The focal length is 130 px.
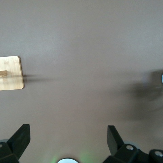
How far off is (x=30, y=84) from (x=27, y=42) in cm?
20.0

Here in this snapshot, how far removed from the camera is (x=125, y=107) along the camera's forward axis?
658 millimetres

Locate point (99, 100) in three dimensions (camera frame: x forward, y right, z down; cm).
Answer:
(65.2, 8.5, 9.2)

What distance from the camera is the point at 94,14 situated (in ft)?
1.92

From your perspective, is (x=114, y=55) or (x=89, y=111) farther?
(x=89, y=111)

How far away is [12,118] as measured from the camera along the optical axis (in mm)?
669

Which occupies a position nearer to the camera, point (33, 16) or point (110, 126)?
point (110, 126)

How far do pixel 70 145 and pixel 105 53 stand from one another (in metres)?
0.51

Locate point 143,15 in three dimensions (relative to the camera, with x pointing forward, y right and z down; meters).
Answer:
(0.586, 0.273, -0.289)

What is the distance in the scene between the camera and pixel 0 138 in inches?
27.10

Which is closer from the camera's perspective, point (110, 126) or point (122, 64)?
point (110, 126)

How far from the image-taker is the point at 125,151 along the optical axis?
0.329 feet

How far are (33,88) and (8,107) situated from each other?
0.555ft

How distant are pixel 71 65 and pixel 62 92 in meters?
0.14

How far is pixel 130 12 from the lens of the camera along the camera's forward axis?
58.4cm

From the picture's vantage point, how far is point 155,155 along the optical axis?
95mm

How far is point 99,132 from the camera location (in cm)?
68.2
